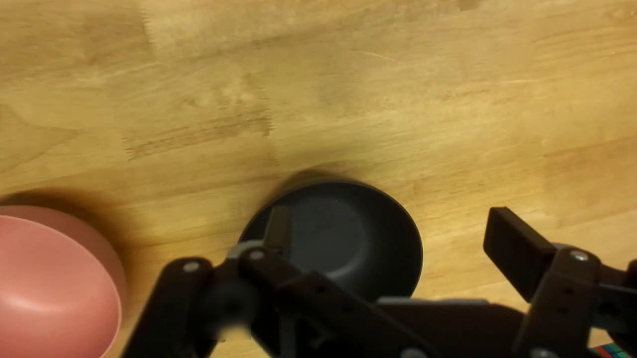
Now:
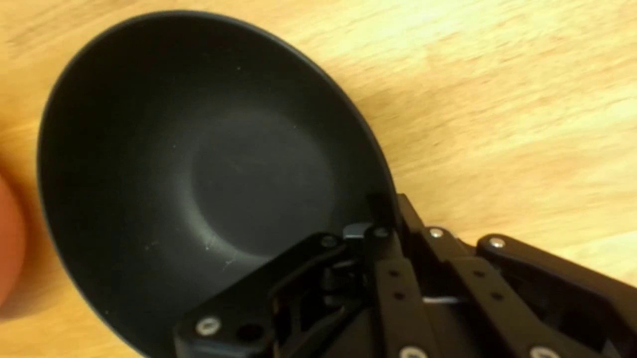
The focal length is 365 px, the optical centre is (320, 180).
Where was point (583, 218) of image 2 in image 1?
[478, 274]
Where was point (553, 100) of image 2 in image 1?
[473, 215]
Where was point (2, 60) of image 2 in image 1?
[120, 160]
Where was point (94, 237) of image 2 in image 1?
hidden
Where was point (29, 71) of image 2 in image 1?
[142, 170]
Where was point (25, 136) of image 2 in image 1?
[130, 212]
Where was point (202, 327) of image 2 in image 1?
on the gripper
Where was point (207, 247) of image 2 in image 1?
hidden
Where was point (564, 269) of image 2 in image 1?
on the gripper
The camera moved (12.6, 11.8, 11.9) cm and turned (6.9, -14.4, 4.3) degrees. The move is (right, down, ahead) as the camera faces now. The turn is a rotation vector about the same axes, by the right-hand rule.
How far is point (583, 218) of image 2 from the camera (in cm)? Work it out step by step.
In image 1: (478, 274)
Lens distortion: small
Corrected for the turn = (478, 274) rotated by (-6.9, 14.4, -4.3) degrees = (624, 324)
Disparity in y = 324 − 218 = 106 px
Pixels from centre = 324 − 180 = 144 px
Depth = (focal length × move down − pixels from centre × move ahead) / disparity = (365 × 11.8 − 144 × 11.9) / 106 = (4307 − 1713.6) / 106 = 2593.4 / 106 = 24.5 cm
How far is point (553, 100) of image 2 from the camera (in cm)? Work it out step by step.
In image 1: (473, 215)
Lens distortion: small
Corrected for the turn = (473, 215) rotated by (-6.9, 14.4, -4.3) degrees = (606, 252)
Disparity in y = 252 − 100 = 152 px
Pixels from centre = 252 − 180 = 72 px
Depth = (focal length × move down − pixels from centre × move ahead) / disparity = (365 × 11.8 − 72 × 11.9) / 152 = (4307 − 856.8) / 152 = 3450.2 / 152 = 22.7 cm
